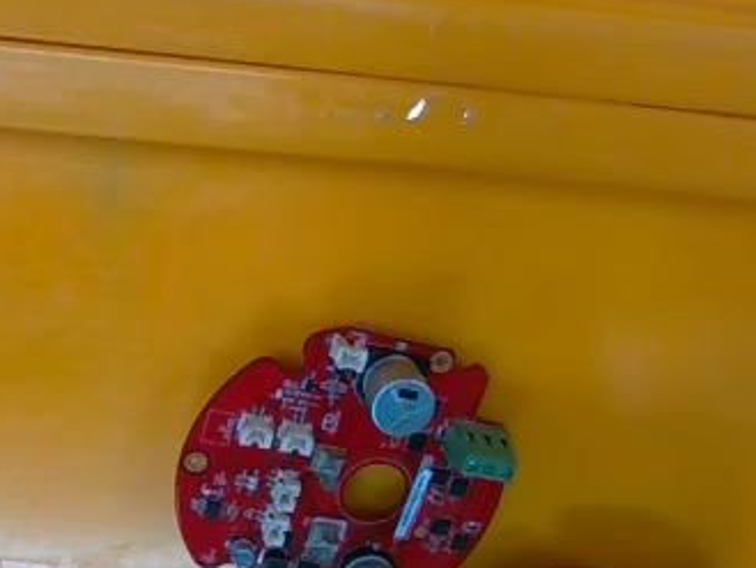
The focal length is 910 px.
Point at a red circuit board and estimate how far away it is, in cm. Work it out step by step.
Location: (253, 465)
Opposite edges: (177, 497), (445, 459)
Span in pixels = sqrt((445 - 177)^2 + (497 - 459)^2) = 271 px
Physical span: about 7.4 cm
Depth = focal length * physical span / span in pixels = 910 * 7.4 / 271 = 24.8 cm
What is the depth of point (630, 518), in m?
0.264
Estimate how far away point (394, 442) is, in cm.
24.5
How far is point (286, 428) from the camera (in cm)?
23.7
